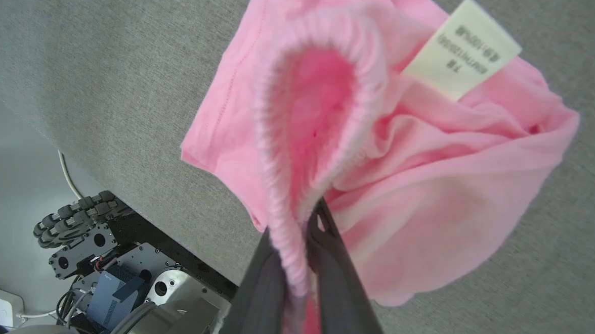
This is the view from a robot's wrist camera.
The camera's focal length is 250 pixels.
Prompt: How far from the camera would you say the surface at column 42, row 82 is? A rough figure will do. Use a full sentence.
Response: In this image, the depth of the surface at column 42, row 82 is roughly 0.21 metres.

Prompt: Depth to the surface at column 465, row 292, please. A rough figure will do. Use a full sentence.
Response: The surface at column 465, row 292 has a depth from the camera of 0.16 metres.

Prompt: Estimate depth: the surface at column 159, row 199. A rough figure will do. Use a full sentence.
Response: From the viewpoint of this photo, the surface at column 159, row 199 is 0.21 metres away.

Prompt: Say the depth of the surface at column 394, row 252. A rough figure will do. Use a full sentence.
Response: Judging by eye, the surface at column 394, row 252 is 0.15 metres from the camera.

